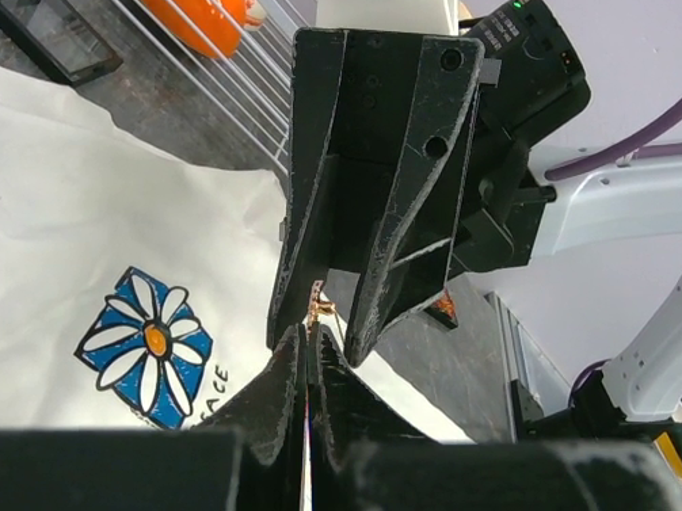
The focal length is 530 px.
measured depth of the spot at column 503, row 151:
28.4 cm
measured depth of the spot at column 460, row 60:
19.4 cm
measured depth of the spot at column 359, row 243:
22.8 cm
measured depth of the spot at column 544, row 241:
34.0 cm
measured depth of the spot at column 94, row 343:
24.8 cm
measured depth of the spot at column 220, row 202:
37.6 cm
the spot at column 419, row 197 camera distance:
18.3 cm
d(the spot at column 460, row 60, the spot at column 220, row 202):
22.6 cm
